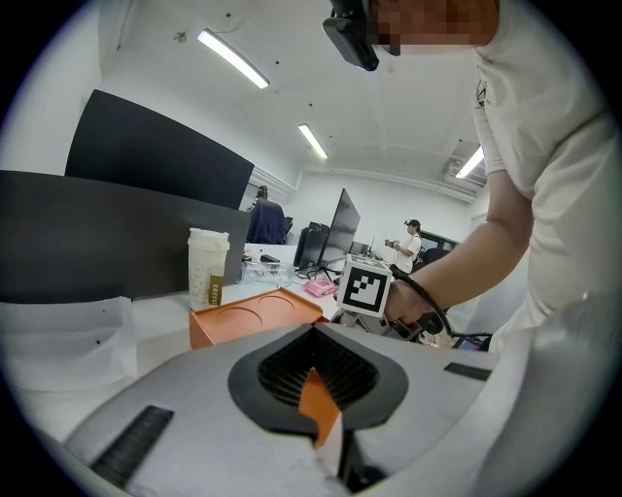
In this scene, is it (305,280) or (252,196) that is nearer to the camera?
(305,280)

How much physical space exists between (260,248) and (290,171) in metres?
3.920

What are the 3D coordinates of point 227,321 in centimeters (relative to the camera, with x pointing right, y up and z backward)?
(-14.4, -12.6, -22.1)

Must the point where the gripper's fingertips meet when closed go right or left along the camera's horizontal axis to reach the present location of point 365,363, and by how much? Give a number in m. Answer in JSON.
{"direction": "right", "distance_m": 0.017}

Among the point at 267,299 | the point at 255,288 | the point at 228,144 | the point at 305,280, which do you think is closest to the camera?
the point at 267,299

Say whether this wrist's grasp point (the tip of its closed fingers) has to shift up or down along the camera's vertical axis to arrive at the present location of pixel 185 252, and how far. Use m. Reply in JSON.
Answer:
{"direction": "up", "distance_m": 0.045}

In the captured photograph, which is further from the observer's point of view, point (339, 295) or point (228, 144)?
point (228, 144)

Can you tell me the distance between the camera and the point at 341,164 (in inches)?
156.97

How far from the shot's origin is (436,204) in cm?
303.3

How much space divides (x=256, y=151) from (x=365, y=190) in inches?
119.87

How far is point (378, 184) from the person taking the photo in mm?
3650

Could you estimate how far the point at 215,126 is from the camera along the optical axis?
2.113m

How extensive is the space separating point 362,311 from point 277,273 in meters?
0.501

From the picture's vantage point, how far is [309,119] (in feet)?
8.945

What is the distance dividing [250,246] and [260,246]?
12.4 centimetres

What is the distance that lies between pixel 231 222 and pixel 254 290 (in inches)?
9.72

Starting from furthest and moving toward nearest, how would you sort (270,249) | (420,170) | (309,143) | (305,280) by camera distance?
(309,143) → (420,170) → (270,249) → (305,280)

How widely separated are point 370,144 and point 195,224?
13.605 ft

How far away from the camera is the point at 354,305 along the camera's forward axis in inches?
7.09

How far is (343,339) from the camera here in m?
0.079

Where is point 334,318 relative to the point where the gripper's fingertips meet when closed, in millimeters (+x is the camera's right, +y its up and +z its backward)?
(37, -77, -148)

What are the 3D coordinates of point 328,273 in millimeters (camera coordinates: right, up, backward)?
(125, -162, -993)

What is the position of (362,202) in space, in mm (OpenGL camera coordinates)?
(1440, 1310, -3820)

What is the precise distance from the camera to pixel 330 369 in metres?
0.078

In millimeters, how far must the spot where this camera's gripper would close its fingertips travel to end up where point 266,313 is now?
217

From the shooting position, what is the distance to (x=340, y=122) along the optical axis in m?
2.646

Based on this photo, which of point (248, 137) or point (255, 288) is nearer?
point (255, 288)
